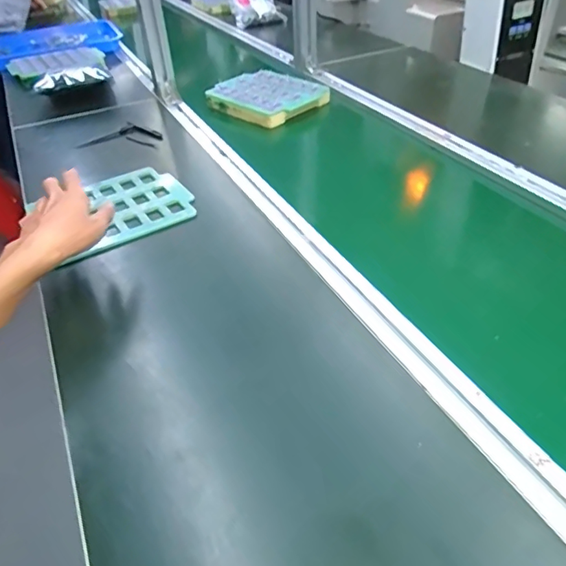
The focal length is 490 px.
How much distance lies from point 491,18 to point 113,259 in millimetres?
935

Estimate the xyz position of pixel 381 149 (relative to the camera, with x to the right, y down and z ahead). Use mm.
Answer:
(341, -462, 1683)

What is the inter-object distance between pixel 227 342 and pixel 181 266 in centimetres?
12.0

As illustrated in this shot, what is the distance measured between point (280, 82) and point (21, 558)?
1155 mm

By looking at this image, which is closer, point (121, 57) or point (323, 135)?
point (121, 57)

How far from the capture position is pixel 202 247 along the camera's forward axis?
637 mm

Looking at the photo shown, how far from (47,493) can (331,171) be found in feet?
4.457

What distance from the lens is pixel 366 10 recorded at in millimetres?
1505

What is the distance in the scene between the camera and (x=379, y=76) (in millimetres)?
1497

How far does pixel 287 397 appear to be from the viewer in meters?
0.557

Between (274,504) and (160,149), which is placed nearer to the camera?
(274,504)

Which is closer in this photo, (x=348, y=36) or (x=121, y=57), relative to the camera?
(x=121, y=57)

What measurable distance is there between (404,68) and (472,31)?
38.0 cm

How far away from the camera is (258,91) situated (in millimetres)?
1007

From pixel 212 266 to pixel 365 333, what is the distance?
0.212 m

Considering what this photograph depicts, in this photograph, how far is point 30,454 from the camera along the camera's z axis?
1084 millimetres

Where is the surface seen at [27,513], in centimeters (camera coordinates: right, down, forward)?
(-56.2, 50.7, 107.2)

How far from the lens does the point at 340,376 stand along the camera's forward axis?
0.552m

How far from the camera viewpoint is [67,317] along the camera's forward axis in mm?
554

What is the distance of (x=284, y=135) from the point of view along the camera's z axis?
39.93 inches

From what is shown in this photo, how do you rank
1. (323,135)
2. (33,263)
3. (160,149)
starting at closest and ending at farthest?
(33,263) < (160,149) < (323,135)

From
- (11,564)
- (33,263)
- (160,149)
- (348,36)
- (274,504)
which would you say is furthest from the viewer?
(348,36)

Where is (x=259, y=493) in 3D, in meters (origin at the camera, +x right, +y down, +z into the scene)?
(-0.025, 0.225, 0.521)
